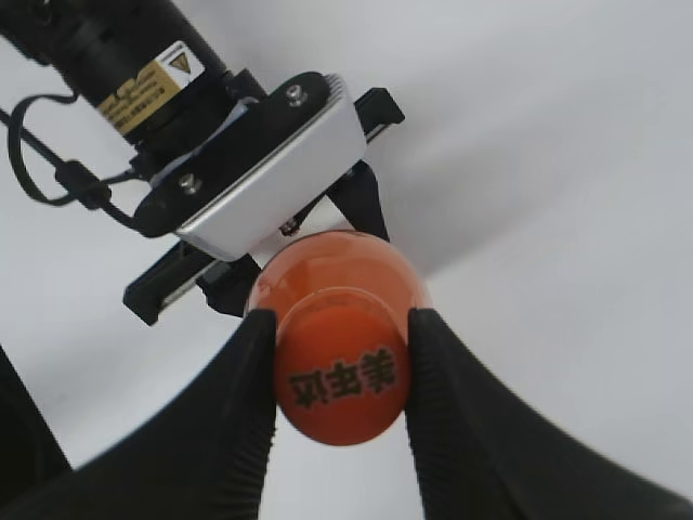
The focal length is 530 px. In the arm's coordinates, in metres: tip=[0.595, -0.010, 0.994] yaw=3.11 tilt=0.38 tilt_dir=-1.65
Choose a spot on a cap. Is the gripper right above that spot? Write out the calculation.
Cap: pixel (341, 379)
Spot straight below the gripper: (343, 351)
Gap right in the picture ≈ -0.001 m
Gap up in the picture ≈ -0.001 m
Picture right, in the arm's axes = (cos(yaw), sin(yaw)) = (cos(3.11), sin(3.11)) = (-1.000, 0.032)
Picture up, in the arm's axes = (-sin(yaw), cos(yaw)) = (-0.032, -1.000)
Move = gap right · picture right + gap up · picture up = -0.001 · (-1.000, 0.032) + (-0.001) · (-0.032, -1.000) = (0.001, 0.001) m
Goal = tip + move = (0.595, -0.010) + (0.001, 0.001) = (0.596, -0.009) m
Distance to move = √(0.001² + 0.001²) = 0.001 m
Lined up (within 0.02 m)? 0.001 < 0.02, so yes
